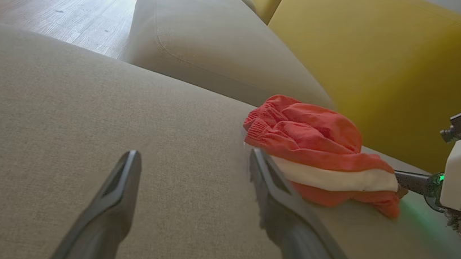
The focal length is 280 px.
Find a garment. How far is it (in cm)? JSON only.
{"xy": [310, 138], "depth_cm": 28.3}
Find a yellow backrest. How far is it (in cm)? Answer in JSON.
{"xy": [410, 64], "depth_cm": 65.2}
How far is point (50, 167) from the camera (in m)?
0.204
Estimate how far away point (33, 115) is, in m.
0.238
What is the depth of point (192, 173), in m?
0.251
